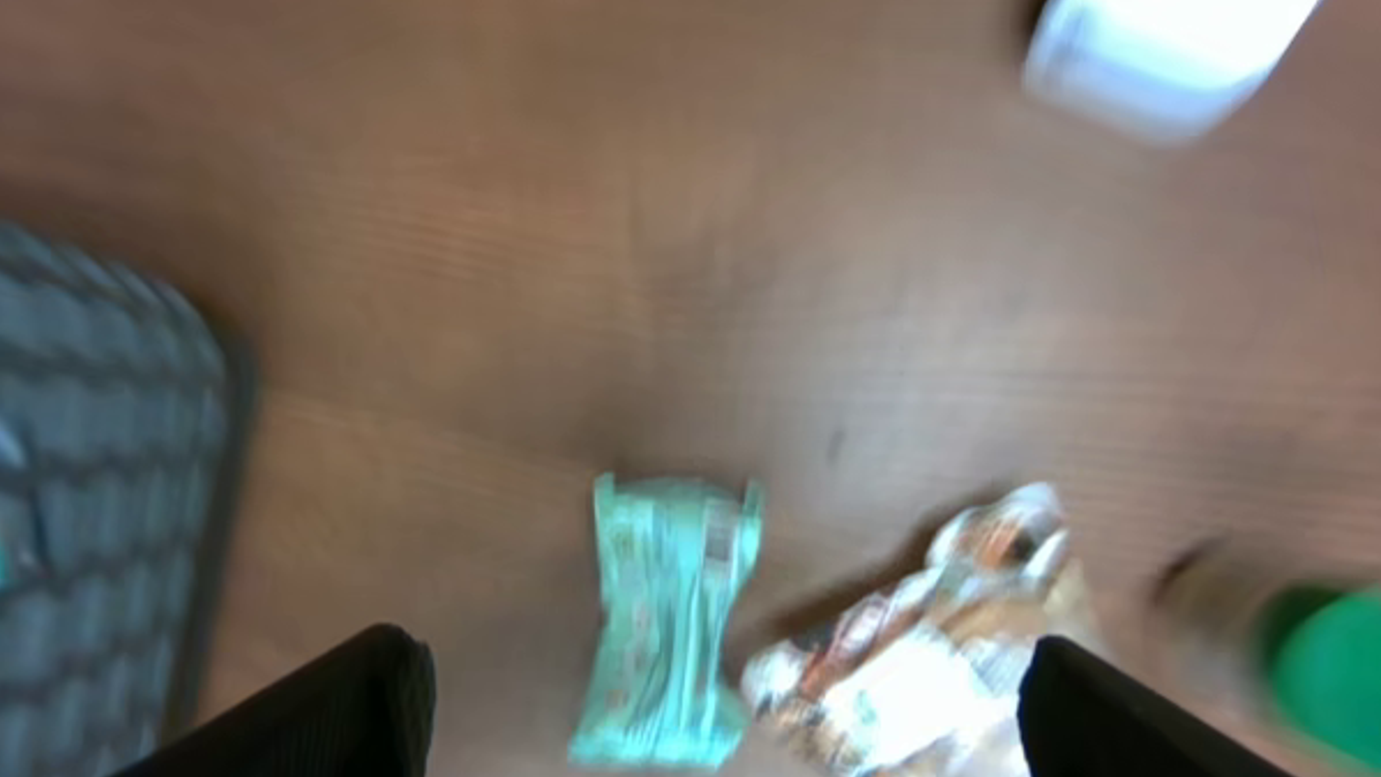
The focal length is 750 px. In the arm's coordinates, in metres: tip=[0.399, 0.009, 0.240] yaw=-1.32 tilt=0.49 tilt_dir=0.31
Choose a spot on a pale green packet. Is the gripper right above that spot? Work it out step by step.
Pale green packet: pixel (665, 718)
Where the gripper would land: (731, 497)
Offset right in the picture ≈ -0.026 m
Offset up in the picture ≈ -0.088 m
Picture right, in the arm's axes = (cos(yaw), sin(yaw)) = (cos(-1.32), sin(-1.32)) = (0.248, -0.969)
Picture up, in the arm's axes = (-sin(yaw), cos(yaw)) = (0.969, 0.248)
Move = offset right × picture right + offset up × picture up = -0.026 × (0.248, -0.969) + (-0.088) × (0.969, 0.248) = (-0.092, 0.003) m
New position = tip + move = (0.399, 0.009) + (-0.092, 0.003) = (0.307, 0.012) m
Length of the move = √((-0.092)² + 0.003²) = 0.092 m
Lined up (within 0.02 m)? 0.092 ≥ 0.02, so no
